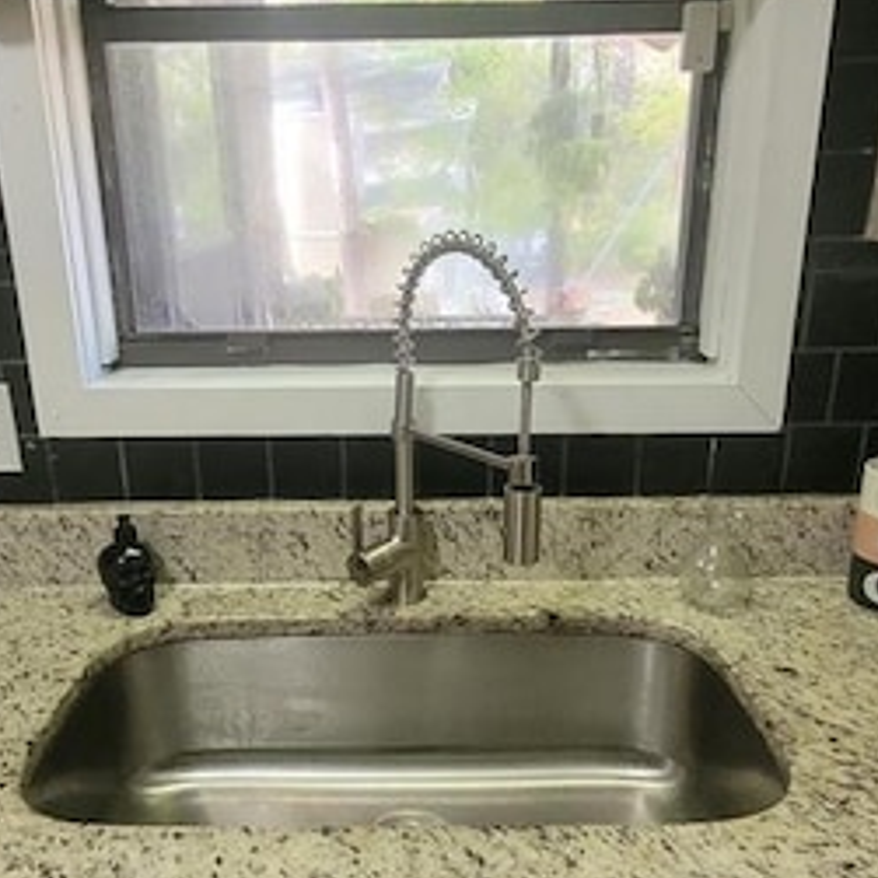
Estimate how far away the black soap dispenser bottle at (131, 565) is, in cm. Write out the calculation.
Edges: (116, 517), (151, 612)
Real span ≈ 12.6 cm
Span in pixels = sqrt((151 - 116)^2 + (612 - 517)^2) = 101 px
Focal length ≈ 910 px
Depth = focal length * real span / span in pixels = 910 * 12.6 / 101 = 113.5 cm
